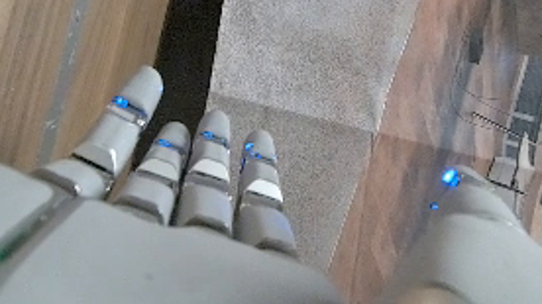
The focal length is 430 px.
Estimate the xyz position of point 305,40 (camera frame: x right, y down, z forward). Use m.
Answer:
(0.040, -0.120, 0.491)

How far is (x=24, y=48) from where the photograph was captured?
21.4 centimetres

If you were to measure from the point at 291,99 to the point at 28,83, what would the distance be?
30.3 centimetres

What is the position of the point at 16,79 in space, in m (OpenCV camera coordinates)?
(-0.123, -0.033, 0.215)

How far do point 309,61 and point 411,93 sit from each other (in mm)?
127

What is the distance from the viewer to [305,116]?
49.2cm

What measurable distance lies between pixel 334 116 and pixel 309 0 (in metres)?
0.127

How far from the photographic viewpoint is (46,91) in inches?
9.85

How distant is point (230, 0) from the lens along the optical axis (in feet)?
1.584

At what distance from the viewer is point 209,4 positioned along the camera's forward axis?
1.689ft

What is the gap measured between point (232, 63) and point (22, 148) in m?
0.276

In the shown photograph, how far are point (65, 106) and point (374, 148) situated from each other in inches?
13.13

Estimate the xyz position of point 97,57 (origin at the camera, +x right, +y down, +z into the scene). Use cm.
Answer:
(-12.5, -6.4, 31.6)

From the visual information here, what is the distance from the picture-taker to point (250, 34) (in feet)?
1.591

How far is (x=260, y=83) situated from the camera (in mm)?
486

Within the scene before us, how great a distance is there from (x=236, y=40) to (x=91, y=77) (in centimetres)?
20.3

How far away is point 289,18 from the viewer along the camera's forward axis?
1.603 feet

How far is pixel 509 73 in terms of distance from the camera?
51.5 centimetres
